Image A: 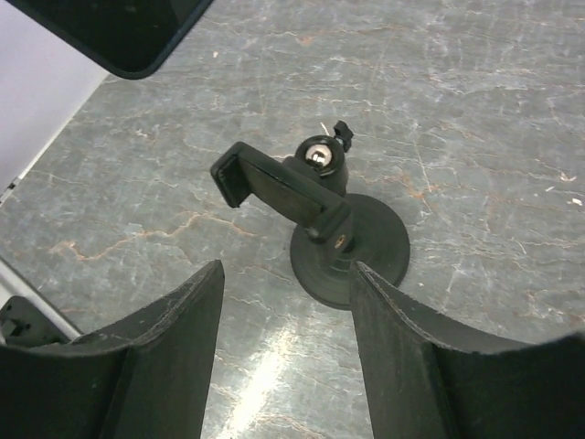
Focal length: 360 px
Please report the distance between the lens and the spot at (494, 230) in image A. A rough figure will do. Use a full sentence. From the lens, the spot at (494, 230) in image A is about 32 cm away.
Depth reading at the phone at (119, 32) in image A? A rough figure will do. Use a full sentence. The image puts the phone at (119, 32) in image A at a depth of 13 cm.
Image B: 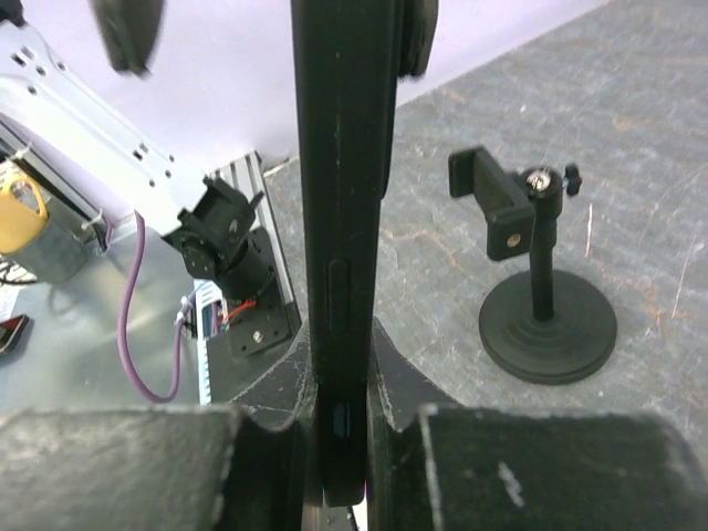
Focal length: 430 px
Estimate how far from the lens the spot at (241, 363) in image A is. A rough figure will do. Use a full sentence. The spot at (241, 363) in image A appears at a camera distance of 33 cm.
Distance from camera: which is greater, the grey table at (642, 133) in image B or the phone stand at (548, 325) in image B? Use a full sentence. Measured from the camera, the farther of the grey table at (642, 133) in image B and the phone stand at (548, 325) in image B is the grey table.
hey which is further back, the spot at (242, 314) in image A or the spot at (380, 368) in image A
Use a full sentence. Given the spot at (242, 314) in image A and the spot at (380, 368) in image A, the farther one from the lens is the spot at (242, 314) in image A.
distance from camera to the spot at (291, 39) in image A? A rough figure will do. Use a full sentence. From where the picture was taken, the spot at (291, 39) in image A is about 47 cm away.
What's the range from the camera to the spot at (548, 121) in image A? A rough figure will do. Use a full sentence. The distance from the camera to the spot at (548, 121) in image A comes out to 35 cm.
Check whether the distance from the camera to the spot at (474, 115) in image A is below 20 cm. no
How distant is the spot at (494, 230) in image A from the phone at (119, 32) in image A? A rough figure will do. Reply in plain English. Straight-line distance, the phone at (119, 32) in image A to the spot at (494, 230) in image A: 32 cm.
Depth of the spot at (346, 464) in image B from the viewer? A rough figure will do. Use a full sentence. The spot at (346, 464) in image B appears at a camera distance of 10 cm.
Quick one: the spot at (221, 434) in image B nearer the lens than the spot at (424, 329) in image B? yes
